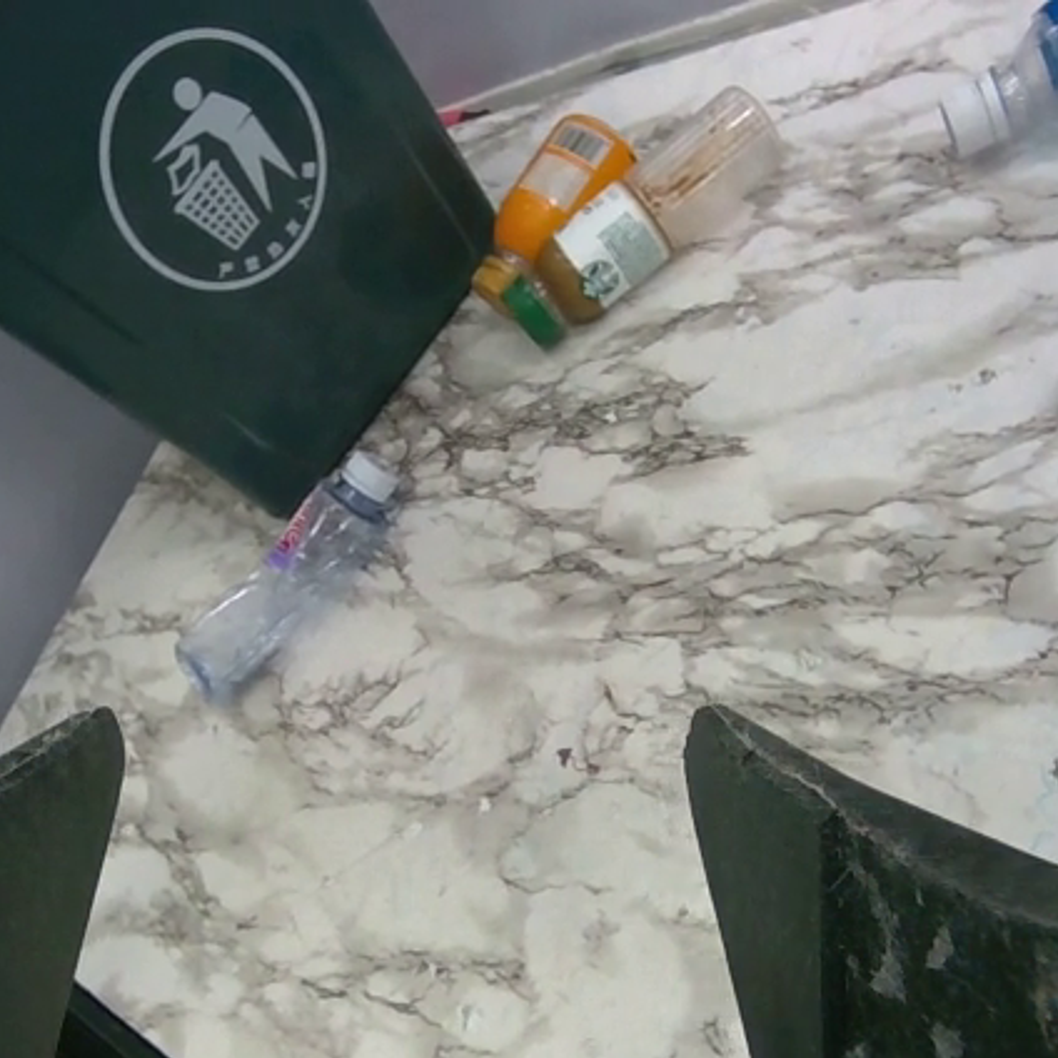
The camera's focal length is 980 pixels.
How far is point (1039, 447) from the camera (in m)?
0.385
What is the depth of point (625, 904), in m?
0.397
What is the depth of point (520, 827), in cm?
44.4
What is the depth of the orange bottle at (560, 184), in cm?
56.8
